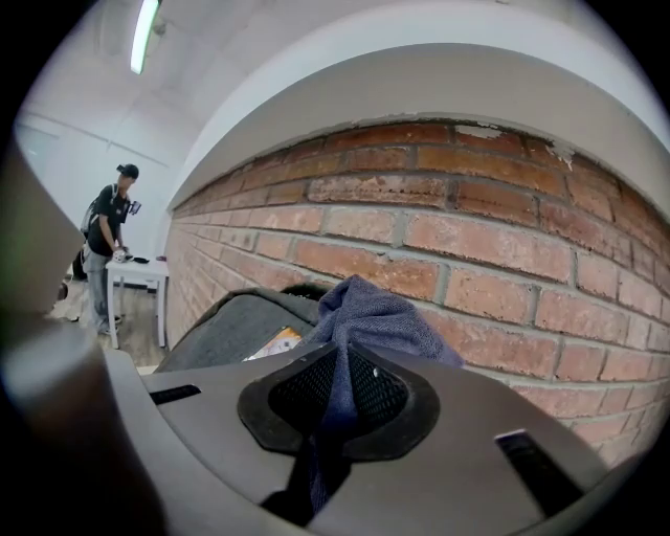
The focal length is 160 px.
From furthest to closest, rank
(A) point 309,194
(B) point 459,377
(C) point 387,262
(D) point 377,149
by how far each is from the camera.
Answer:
(A) point 309,194, (D) point 377,149, (C) point 387,262, (B) point 459,377

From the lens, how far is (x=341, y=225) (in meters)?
0.23

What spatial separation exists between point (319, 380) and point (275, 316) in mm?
107

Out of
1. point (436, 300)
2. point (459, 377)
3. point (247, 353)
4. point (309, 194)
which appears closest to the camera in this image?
point (459, 377)

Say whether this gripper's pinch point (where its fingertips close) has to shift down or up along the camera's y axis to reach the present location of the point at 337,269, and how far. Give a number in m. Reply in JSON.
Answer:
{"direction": "up", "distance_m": 0.049}

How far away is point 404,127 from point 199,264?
0.79 meters

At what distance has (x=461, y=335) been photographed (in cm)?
14.3

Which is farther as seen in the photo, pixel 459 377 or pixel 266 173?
pixel 266 173

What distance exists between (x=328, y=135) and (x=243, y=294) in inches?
13.59

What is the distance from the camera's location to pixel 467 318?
14.3cm

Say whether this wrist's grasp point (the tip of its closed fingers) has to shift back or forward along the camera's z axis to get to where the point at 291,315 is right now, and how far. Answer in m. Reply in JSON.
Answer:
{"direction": "forward", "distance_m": 0.064}

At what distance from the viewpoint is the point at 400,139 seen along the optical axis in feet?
0.67

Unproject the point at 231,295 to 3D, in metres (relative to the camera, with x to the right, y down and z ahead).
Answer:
(-0.159, 0.043, 0.204)

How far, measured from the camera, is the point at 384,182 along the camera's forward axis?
8.27 inches

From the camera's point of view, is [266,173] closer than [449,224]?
No

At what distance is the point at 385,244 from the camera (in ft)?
0.65

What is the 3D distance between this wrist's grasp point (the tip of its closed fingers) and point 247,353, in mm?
97

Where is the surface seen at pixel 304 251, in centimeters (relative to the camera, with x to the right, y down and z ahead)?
(-6.1, -2.5, 26.1)

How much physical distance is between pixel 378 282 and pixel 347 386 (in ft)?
0.42

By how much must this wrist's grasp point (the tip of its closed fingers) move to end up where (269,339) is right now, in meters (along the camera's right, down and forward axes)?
(-0.065, 0.022, 0.039)

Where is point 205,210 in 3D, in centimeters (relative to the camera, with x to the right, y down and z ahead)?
(-65.0, -26.8, 60.7)

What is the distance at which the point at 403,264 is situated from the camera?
18.5 centimetres

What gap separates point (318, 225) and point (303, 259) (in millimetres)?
61

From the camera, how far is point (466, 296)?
0.15 metres

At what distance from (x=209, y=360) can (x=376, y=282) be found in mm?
211

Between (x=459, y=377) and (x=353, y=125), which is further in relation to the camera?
(x=353, y=125)

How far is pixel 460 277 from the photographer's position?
153mm
